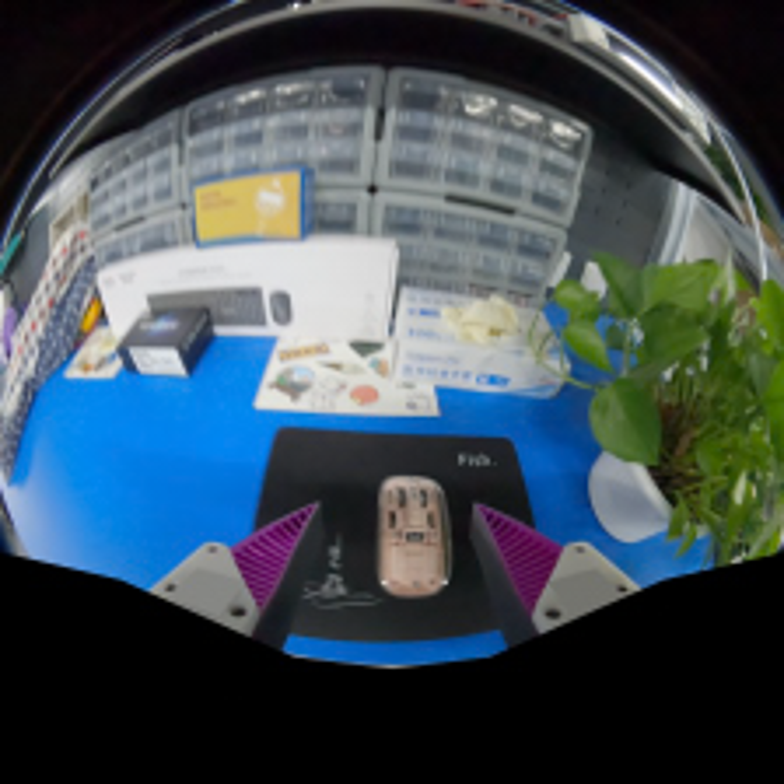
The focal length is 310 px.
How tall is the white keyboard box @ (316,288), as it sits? Approx. 0.139 m.
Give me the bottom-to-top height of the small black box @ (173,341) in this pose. Approx. 0.055 m.
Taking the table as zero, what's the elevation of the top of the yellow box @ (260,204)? Approx. 0.227 m.
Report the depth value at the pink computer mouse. Approx. 0.231 m.
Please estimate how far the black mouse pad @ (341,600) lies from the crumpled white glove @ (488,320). Approx. 0.320 m.
